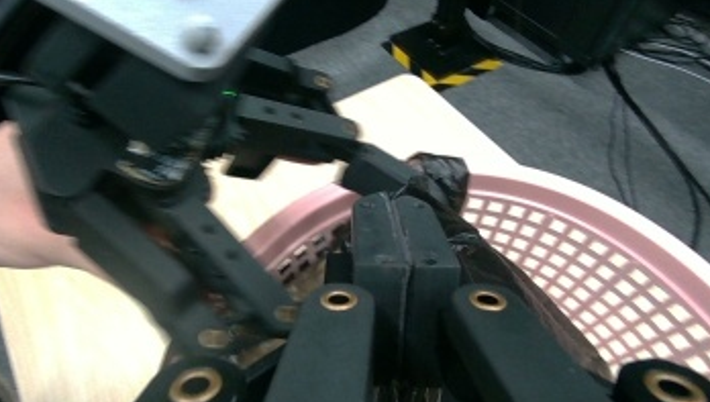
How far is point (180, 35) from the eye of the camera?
0.097 metres

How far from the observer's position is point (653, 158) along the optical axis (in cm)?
152.2

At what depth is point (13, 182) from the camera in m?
0.149

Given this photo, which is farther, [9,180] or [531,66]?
[531,66]

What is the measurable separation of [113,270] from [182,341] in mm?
28

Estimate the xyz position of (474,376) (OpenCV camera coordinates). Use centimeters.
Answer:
(1.7, 2.5, 6.2)

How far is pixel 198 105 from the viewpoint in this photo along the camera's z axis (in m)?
0.106

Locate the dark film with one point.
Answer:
[441, 174]

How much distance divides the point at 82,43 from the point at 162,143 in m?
0.033

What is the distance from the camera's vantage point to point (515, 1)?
66.71 inches

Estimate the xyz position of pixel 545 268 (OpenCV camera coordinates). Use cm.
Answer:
(11.6, 4.1, 27.1)

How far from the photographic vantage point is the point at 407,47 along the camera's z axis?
174.1 centimetres

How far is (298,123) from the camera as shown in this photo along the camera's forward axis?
16.8 centimetres

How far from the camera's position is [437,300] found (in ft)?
0.267

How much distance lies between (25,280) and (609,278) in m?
0.536

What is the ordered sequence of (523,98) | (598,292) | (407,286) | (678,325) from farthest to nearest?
(523,98)
(598,292)
(678,325)
(407,286)

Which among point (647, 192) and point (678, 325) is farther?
point (647, 192)

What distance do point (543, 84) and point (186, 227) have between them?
1824 mm
